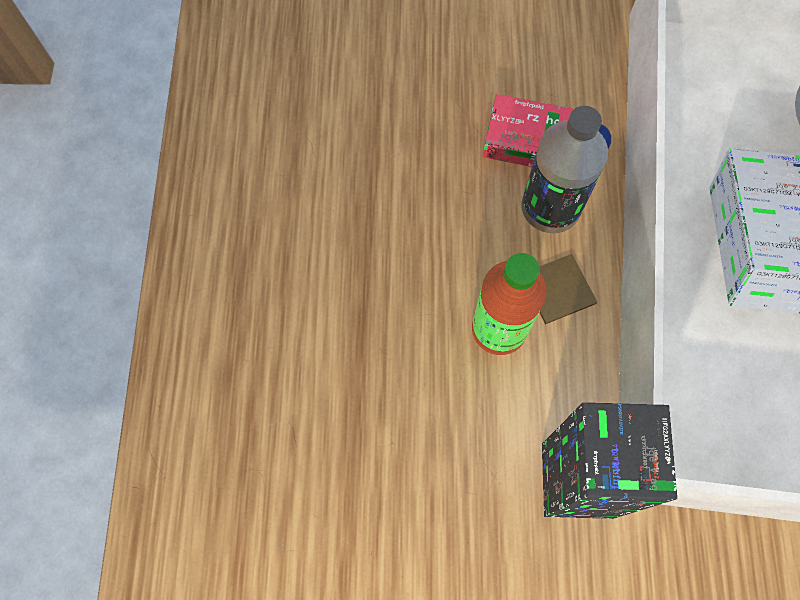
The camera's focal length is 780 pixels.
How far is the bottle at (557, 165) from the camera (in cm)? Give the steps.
Real size ~ 6.4 cm
Opposite edges: (535, 158), (597, 179)
Size in the image = sqrt((597 - 535)**2 + (179 - 158)**2) = 65 px
Depth = focal length * real size / size in the image = 780 * 6.4 / 65 = 76.8 cm
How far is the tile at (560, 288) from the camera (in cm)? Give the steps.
Real size ~ 6.2 cm
Opposite edges: (550, 262), (570, 313)
Size in the image = sqrt((570 - 550)**2 + (313 - 262)**2) = 55 px
Depth = focal length * real size / size in the image = 780 * 6.2 / 55 = 87.9 cm
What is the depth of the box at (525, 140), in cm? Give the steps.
Real size ~ 7.7 cm
Opposite edges: (521, 164), (534, 101)
Size in the image = sqrt((534 - 521)**2 + (164 - 101)**2) = 64 px
Depth = focal length * real size / size in the image = 780 * 7.7 / 64 = 93.8 cm
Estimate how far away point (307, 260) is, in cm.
86.6
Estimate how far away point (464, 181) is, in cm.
90.0
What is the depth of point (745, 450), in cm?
79.0
